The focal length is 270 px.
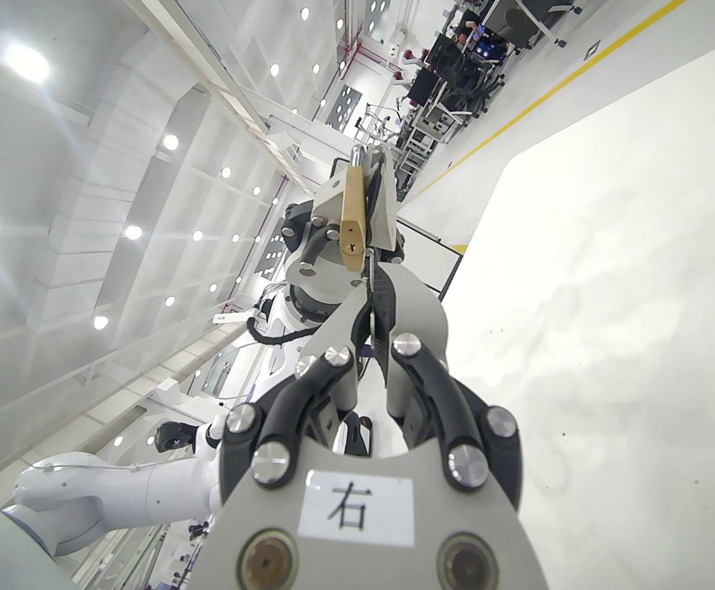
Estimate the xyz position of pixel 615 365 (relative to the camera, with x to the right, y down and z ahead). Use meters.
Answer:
(0.213, 0.075, 0.207)

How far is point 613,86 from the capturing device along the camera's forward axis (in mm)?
1350

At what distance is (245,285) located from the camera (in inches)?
262.74

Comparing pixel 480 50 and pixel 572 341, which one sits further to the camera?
pixel 480 50

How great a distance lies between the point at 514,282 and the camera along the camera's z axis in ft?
1.253

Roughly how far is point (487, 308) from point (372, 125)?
655.9cm

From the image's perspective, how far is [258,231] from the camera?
6.647 m

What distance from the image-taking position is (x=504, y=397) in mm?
307

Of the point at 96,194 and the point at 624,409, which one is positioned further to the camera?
the point at 96,194

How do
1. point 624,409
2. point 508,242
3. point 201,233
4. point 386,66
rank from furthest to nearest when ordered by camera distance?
point 386,66
point 201,233
point 508,242
point 624,409

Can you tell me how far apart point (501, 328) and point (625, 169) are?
23.1 cm

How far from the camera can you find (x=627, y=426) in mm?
178

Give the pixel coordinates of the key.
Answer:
(370, 319)

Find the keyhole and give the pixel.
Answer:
[353, 246]

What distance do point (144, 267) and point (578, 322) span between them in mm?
5017

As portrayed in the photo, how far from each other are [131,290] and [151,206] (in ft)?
4.360

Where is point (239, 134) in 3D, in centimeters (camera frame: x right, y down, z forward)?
(-213.8, -252.8, 466.3)

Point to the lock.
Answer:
[353,217]

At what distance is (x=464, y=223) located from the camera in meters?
2.642

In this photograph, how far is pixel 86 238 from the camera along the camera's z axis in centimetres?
286.6
